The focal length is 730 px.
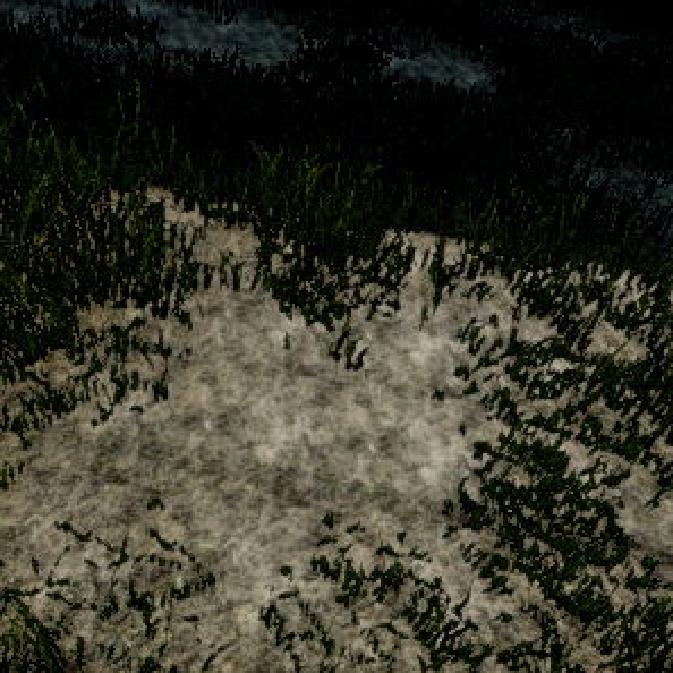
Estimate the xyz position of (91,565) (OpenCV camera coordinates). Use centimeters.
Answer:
(-119, 111, 349)

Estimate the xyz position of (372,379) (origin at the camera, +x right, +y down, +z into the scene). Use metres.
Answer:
(0.24, 0.29, 4.84)

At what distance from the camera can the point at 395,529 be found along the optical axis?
4.03 metres

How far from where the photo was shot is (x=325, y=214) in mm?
5501

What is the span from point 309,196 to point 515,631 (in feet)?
11.7

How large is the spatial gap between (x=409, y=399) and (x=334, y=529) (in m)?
1.15

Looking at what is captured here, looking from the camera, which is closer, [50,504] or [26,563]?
[26,563]

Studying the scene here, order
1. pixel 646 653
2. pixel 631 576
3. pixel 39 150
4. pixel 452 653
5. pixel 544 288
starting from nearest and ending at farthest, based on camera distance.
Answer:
pixel 452 653
pixel 646 653
pixel 631 576
pixel 39 150
pixel 544 288

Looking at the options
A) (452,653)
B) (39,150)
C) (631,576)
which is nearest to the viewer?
(452,653)

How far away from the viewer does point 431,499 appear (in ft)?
13.8

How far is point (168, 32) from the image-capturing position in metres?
8.15

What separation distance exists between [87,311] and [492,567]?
299 centimetres

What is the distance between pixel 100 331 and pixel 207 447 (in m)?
1.03

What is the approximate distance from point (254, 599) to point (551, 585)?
61.7 inches

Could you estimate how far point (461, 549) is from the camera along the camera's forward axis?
13.0 ft

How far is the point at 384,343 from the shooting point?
5126 mm

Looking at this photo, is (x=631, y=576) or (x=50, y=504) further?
(x=631, y=576)

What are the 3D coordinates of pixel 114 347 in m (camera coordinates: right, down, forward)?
(-1.39, 0.08, 4.55)

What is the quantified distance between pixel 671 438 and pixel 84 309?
4.01 m

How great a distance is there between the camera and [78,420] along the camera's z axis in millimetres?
4136

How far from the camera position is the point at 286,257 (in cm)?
546

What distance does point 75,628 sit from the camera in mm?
3296

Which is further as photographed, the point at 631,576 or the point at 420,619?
the point at 631,576
